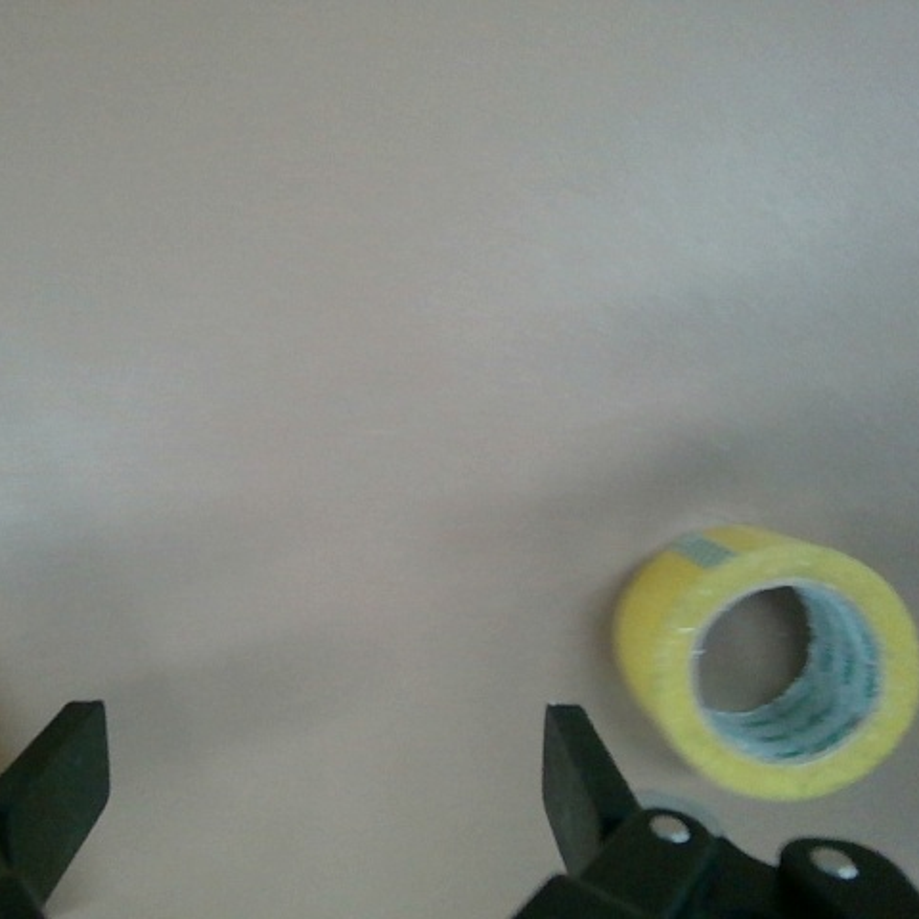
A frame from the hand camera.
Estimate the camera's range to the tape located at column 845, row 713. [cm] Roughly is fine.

I'd estimate 31 centimetres.

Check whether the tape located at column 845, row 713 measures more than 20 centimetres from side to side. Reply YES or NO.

NO

